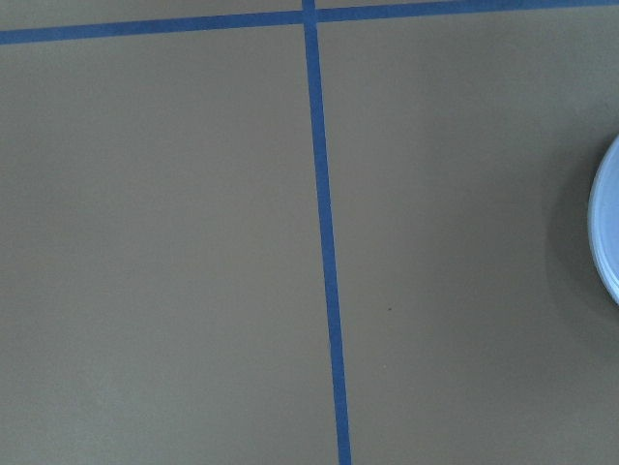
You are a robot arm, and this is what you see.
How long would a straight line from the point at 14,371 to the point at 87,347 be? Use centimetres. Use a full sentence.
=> The vector from the point at 14,371 to the point at 87,347 has a length of 6.0 cm.
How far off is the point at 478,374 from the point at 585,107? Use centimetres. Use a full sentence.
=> Taking depth into account, the point at 585,107 and the point at 478,374 are 23.4 cm apart.
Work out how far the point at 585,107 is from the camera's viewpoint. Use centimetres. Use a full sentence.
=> The scene depth at the point at 585,107 is 36.4 cm.
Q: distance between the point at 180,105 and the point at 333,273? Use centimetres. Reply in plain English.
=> Straight-line distance, the point at 180,105 to the point at 333,273: 17.7 cm.
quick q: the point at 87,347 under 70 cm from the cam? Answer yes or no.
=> Yes
